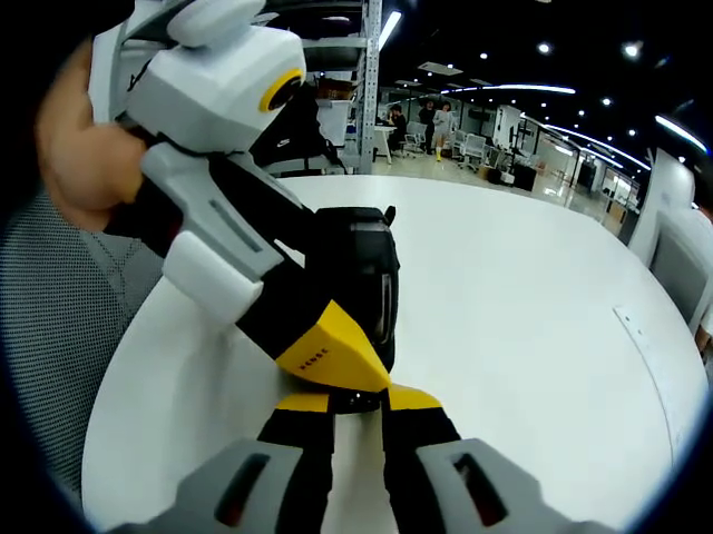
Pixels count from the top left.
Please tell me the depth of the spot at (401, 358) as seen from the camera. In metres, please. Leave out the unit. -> 0.150
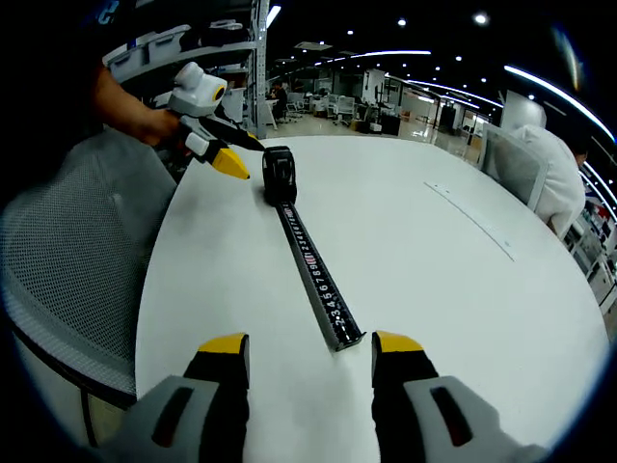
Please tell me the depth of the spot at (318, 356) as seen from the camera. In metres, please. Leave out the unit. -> 0.155
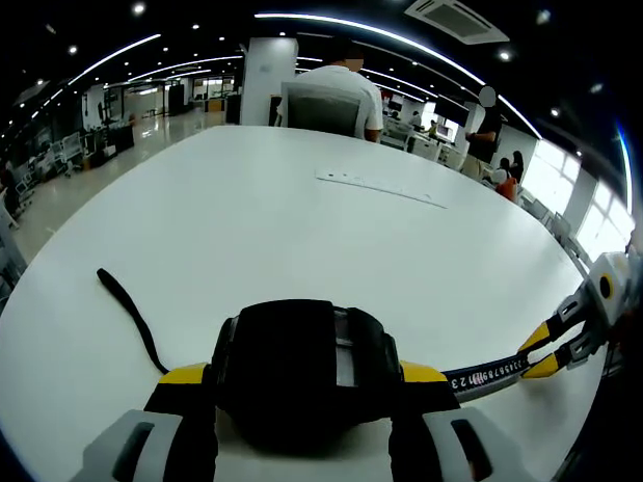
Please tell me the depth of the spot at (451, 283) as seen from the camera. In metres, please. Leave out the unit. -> 0.221
